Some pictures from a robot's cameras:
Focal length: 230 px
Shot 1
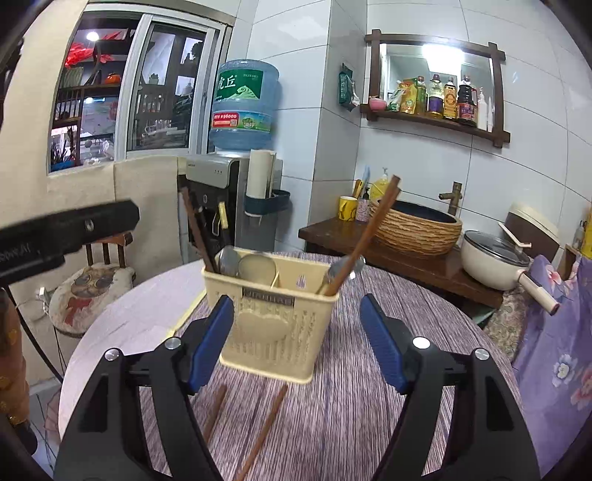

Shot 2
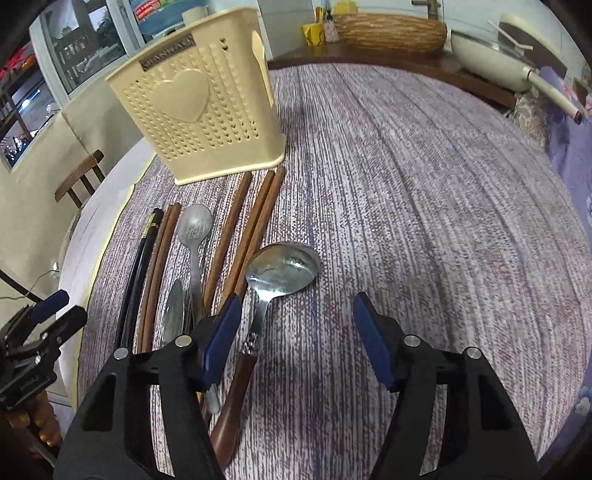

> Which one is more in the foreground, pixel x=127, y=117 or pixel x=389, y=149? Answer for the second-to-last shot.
pixel x=127, y=117
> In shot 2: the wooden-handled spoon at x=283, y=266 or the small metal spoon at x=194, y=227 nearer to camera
the wooden-handled spoon
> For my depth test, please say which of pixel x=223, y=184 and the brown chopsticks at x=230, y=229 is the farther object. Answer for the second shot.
pixel x=223, y=184
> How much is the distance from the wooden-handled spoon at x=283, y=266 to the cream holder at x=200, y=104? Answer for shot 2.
14.8 centimeters
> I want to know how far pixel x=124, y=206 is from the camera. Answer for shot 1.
10.1 centimeters
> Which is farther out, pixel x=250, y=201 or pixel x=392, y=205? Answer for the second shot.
pixel x=250, y=201
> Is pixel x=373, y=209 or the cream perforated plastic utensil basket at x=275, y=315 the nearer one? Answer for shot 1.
the cream perforated plastic utensil basket at x=275, y=315
